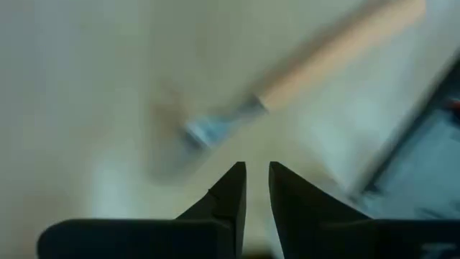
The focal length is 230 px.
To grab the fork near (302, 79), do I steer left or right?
Right.

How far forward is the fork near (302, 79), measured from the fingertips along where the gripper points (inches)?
Approx. 2.9 in.

